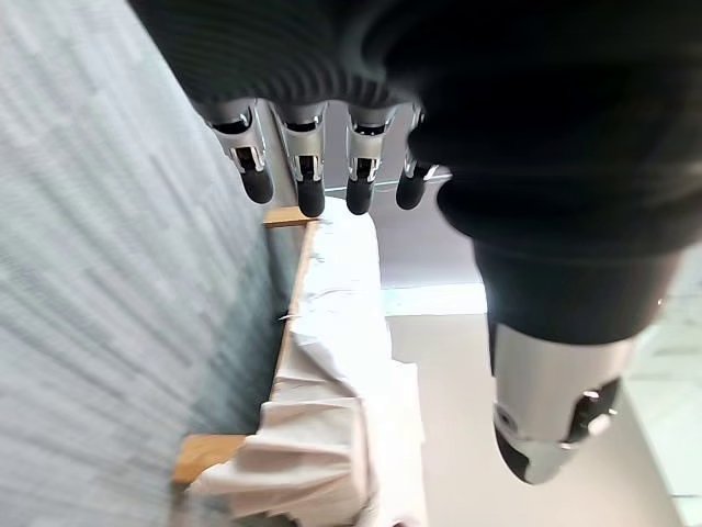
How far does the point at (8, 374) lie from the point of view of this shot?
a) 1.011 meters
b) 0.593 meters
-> b
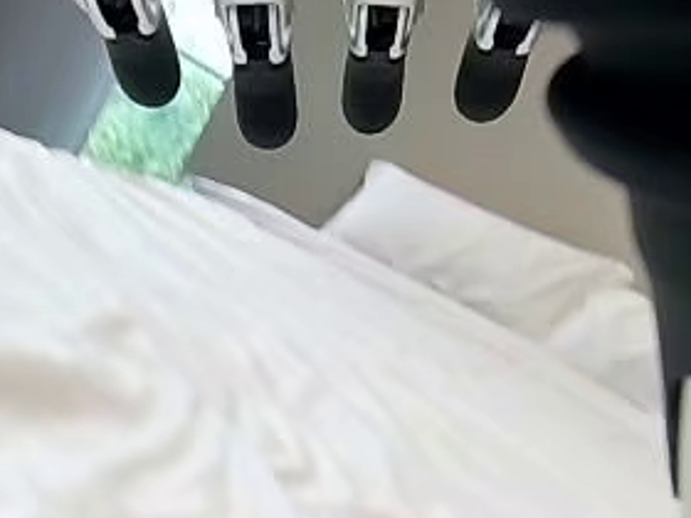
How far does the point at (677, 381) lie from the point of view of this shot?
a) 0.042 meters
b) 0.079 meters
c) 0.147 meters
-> b
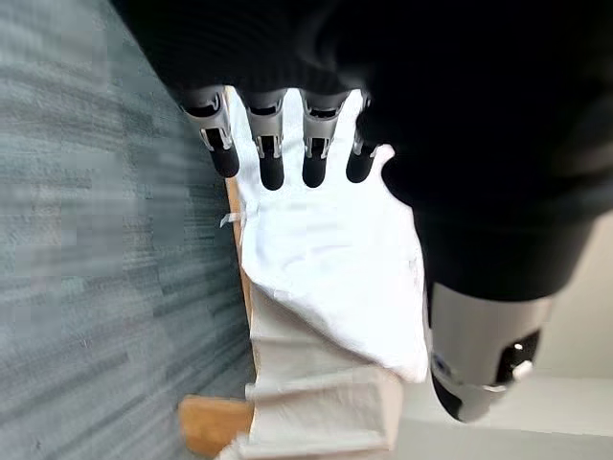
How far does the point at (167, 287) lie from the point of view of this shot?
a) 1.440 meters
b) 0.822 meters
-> b
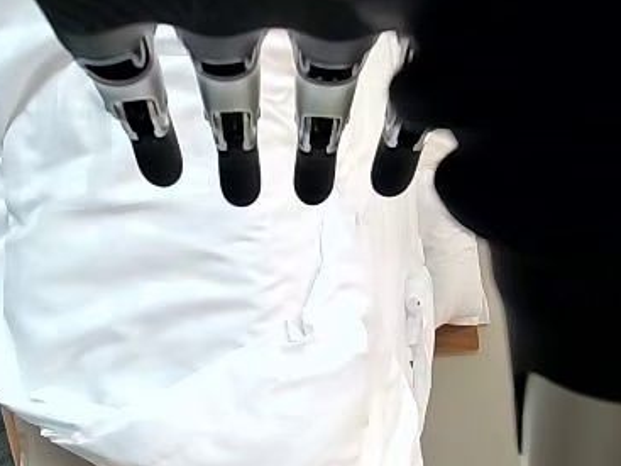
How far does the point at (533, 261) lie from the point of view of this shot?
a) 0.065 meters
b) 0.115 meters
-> a
